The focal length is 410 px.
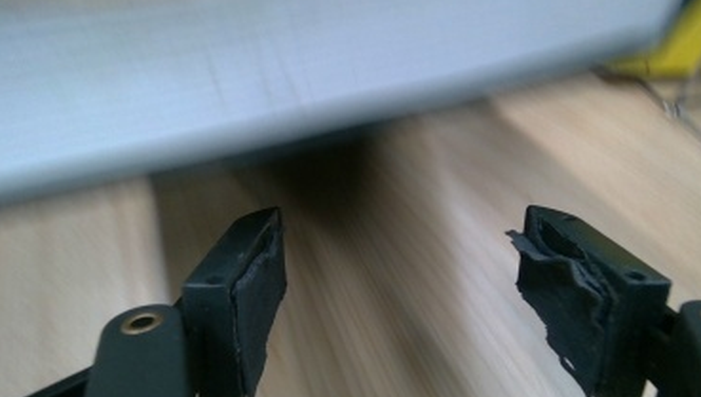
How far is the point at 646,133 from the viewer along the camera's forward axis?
0.618ft

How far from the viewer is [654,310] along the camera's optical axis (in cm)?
6.3

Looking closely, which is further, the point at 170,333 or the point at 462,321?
the point at 462,321

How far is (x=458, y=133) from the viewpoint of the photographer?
191 mm

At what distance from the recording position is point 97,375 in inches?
2.20

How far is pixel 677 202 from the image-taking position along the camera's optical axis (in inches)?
6.30

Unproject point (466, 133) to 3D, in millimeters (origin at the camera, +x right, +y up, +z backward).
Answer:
(54, 30, -191)

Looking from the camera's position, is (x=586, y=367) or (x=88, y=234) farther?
(x=88, y=234)

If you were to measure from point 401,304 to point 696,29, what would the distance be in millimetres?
206

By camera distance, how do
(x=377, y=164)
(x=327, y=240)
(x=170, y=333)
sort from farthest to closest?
(x=377, y=164), (x=327, y=240), (x=170, y=333)

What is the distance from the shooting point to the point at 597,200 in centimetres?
16.2

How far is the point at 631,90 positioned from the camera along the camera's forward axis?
21.1 cm

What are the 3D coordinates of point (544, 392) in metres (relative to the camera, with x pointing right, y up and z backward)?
(0.056, -0.056, -0.115)

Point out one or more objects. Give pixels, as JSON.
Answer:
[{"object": "blurred page block", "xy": [253, 75]}]

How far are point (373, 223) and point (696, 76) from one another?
19.6 centimetres

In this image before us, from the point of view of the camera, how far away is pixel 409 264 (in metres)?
0.145

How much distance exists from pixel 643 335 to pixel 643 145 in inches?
6.11

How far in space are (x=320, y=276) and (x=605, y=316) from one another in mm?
93
